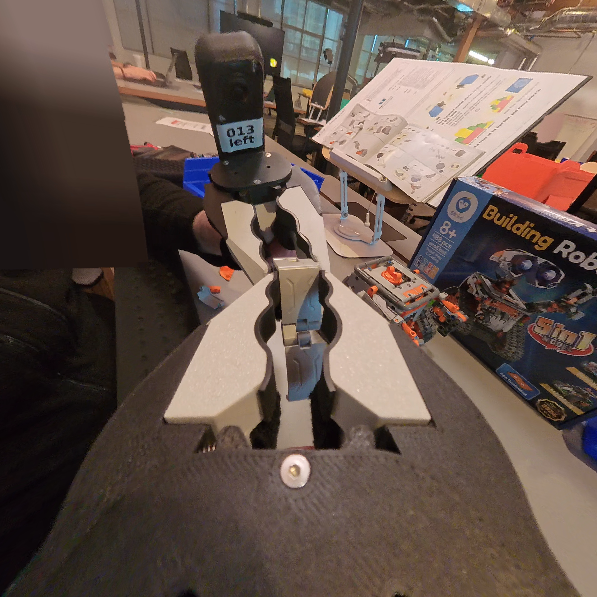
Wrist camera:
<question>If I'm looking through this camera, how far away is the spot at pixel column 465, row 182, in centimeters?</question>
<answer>37.6 centimeters or so.</answer>
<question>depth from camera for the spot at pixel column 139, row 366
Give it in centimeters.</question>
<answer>28.6 centimeters.</answer>
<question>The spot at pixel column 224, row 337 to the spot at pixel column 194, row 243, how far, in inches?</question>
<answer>The distance is about 12.0 inches.</answer>
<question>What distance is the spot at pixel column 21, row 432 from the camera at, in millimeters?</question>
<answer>Roughly 232 millimeters.</answer>
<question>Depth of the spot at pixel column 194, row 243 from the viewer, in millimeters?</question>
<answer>The camera is 352 millimeters from the spot at pixel column 194, row 243.</answer>
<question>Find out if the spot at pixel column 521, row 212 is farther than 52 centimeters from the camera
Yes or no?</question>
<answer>No</answer>
